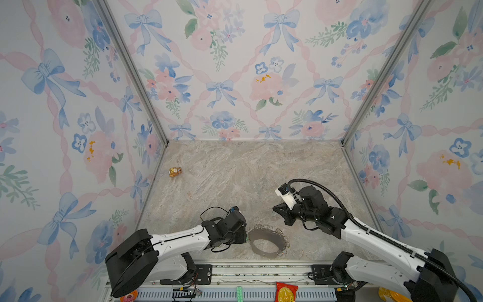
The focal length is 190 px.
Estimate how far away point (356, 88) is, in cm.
99.4
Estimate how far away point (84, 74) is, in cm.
62.8
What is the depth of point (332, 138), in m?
1.273
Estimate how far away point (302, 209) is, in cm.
66.7
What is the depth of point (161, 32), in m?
0.792
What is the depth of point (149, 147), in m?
1.088
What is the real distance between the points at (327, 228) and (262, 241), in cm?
35.8
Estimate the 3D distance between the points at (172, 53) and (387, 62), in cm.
98.9
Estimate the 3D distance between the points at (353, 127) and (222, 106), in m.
0.807
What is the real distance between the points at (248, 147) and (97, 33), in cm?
85.3
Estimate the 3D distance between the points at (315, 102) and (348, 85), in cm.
17.1
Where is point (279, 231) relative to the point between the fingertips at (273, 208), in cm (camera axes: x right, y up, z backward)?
4.2, -12.6, -8.0
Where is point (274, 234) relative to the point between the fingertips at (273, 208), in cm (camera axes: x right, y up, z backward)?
1.9, -14.0, -7.7
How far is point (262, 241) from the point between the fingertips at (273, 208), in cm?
17.7
